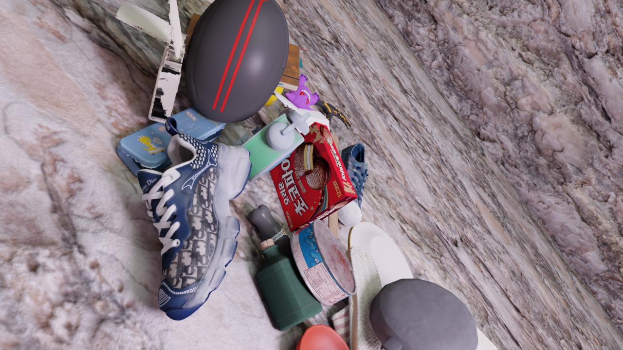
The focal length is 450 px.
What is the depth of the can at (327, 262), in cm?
69.9
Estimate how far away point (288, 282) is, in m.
0.64
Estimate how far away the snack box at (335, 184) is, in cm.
81.1
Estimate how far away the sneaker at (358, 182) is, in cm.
100.1
